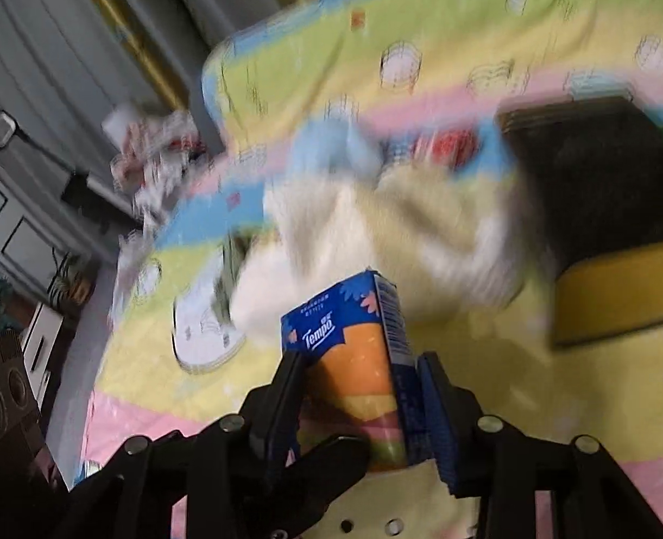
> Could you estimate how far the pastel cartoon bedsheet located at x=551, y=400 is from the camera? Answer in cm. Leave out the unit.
14.6
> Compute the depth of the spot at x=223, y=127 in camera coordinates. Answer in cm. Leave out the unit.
59.3
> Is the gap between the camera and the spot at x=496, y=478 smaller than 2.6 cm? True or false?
False
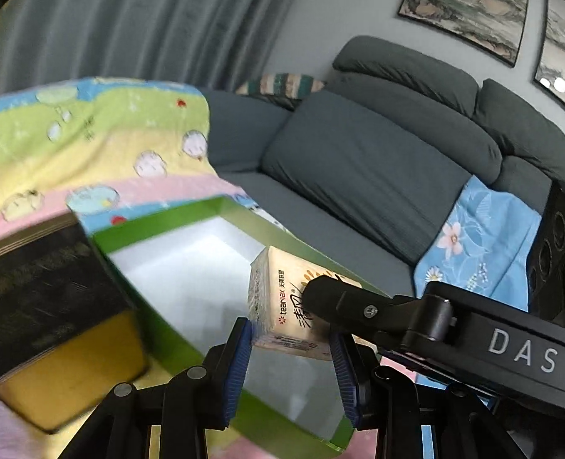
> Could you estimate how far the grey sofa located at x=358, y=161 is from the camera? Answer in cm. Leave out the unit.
63.9
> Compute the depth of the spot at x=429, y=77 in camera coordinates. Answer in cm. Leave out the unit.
65.8
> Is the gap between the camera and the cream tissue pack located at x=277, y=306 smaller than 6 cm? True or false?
False
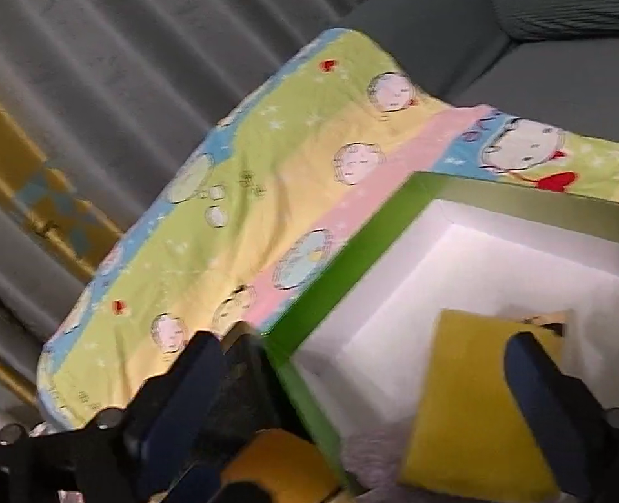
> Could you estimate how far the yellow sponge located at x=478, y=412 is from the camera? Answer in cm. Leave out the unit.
14.2
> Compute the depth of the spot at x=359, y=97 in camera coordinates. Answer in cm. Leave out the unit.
57.4
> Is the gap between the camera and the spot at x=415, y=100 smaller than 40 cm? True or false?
False
